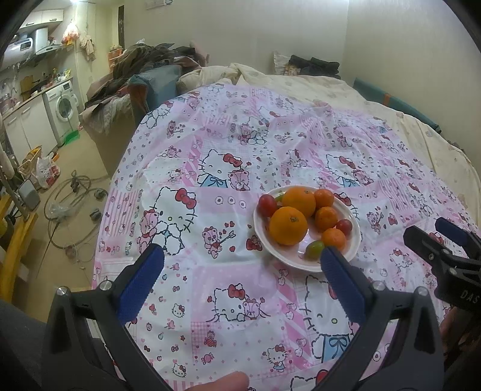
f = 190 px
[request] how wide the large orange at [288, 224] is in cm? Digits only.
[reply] 6.1
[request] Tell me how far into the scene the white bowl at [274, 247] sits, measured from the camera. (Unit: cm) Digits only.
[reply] 27.4
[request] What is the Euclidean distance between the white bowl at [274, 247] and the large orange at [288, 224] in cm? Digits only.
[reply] 4.2
